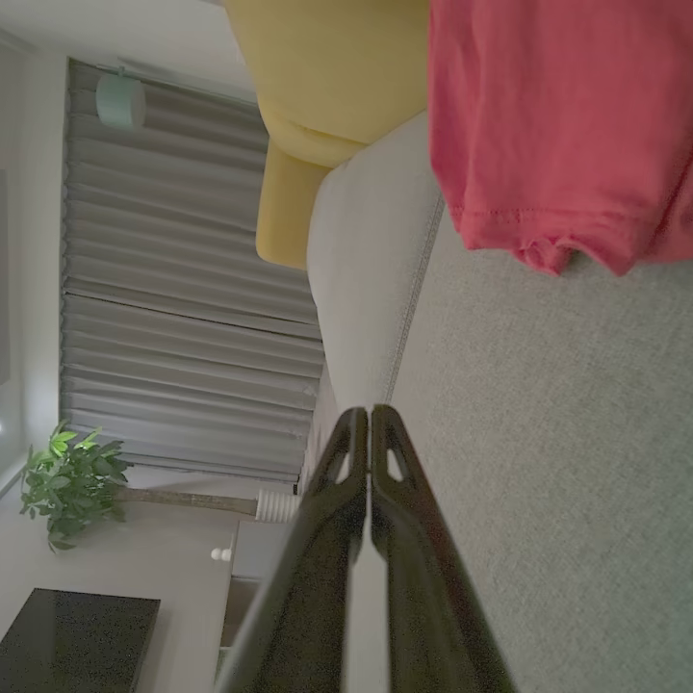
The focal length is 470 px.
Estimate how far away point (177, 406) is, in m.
3.919
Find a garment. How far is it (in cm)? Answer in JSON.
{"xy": [586, 125], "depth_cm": 15.2}
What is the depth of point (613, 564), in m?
0.153
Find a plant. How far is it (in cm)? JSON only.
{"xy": [70, 480], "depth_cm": 310.1}
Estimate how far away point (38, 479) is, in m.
3.106
